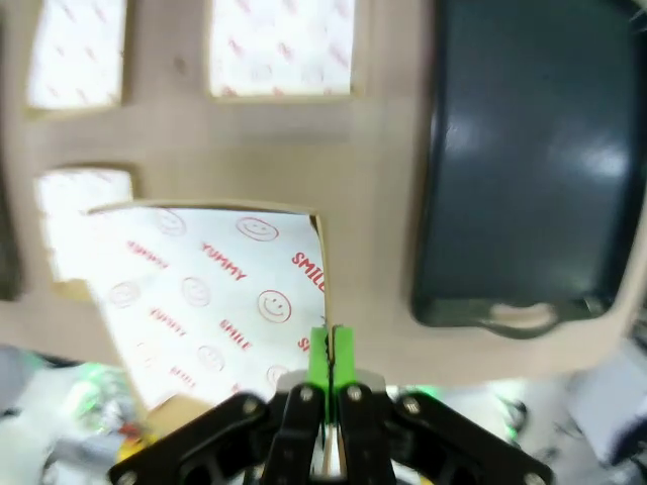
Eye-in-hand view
The camera sees the paper-lined box located at (203, 288) at a depth of 0.165 meters.
The distance between the lens and the surface at (399, 103) is 0.304 meters.
Of the pair the surface at (164, 159) and the surface at (487, 31), the one farther out is the surface at (164, 159).
Out of the surface at (419, 332) and the surface at (543, 37), closest to the camera is the surface at (543, 37).
Seen from the camera, the surface at (442, 46) lies at a depth of 0.274 meters.
